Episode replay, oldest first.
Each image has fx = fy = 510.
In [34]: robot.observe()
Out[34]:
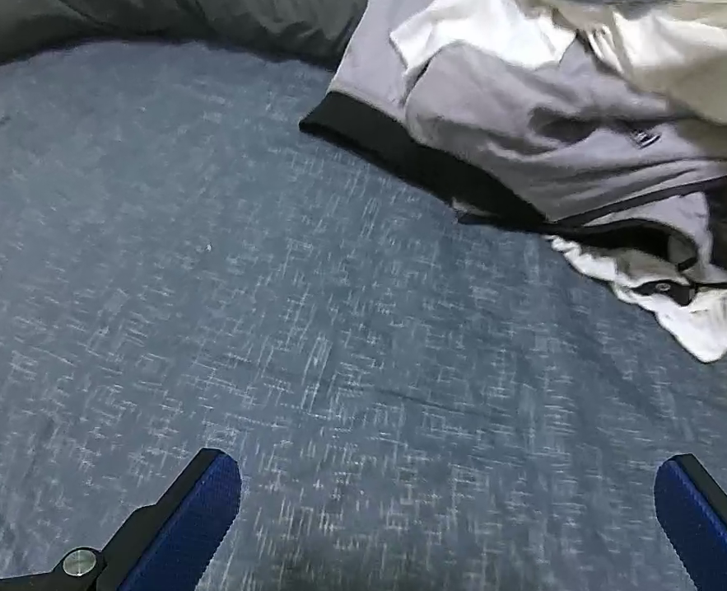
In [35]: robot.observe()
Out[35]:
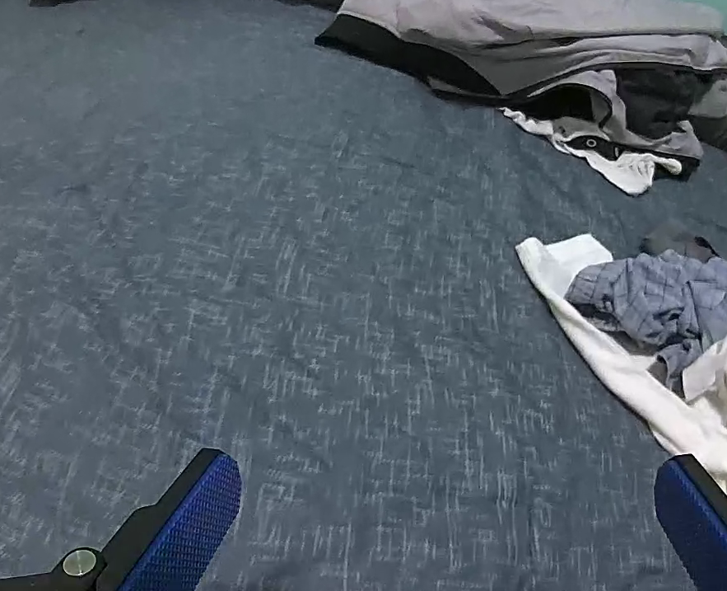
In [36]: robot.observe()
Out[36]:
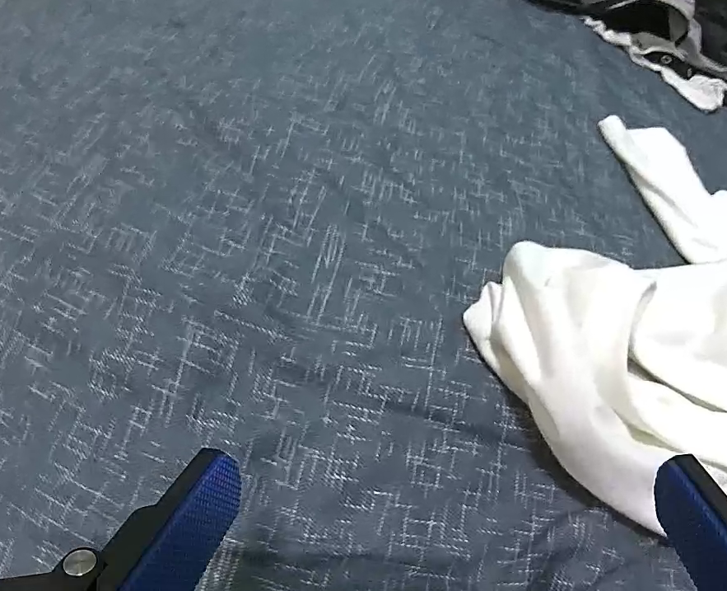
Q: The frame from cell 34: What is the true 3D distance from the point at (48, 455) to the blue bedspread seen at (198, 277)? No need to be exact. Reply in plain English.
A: Roughly 6 in in a straight line.
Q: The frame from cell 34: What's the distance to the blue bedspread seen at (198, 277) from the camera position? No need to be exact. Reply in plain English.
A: Roughly 13 in.
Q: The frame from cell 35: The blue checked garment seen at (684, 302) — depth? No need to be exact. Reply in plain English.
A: The blue checked garment seen at (684, 302) sits about 13 in away.
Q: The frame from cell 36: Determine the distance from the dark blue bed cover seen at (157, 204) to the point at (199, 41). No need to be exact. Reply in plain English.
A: About 6 in, straight-line.
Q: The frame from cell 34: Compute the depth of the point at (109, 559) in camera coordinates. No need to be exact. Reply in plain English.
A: I'd say 3 in.
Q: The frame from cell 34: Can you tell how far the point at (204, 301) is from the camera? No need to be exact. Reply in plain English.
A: 13 in, roughly.
